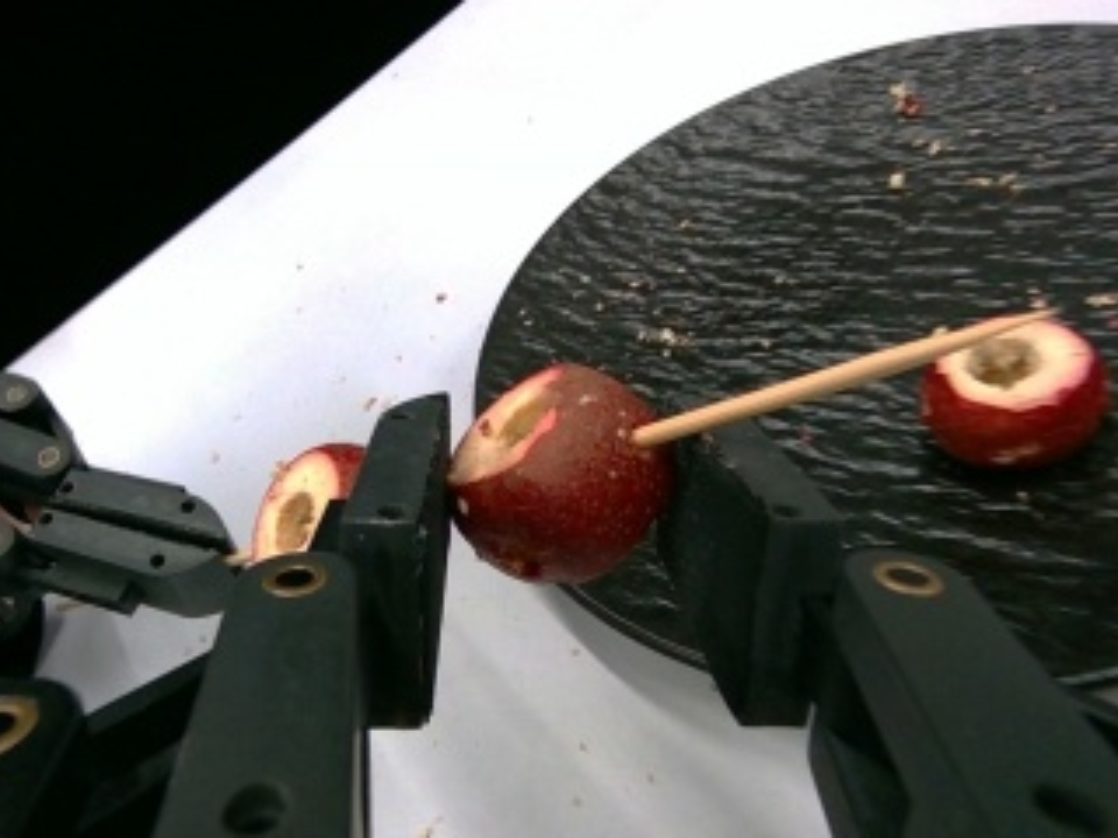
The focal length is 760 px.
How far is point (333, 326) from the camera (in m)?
0.330
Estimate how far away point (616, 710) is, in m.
0.169
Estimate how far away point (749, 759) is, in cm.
15.1
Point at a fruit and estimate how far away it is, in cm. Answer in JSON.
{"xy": [557, 487], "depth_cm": 8.8}
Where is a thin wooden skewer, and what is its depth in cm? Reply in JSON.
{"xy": [676, 427], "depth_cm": 9.1}
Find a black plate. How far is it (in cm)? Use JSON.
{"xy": [742, 263], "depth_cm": 22.6}
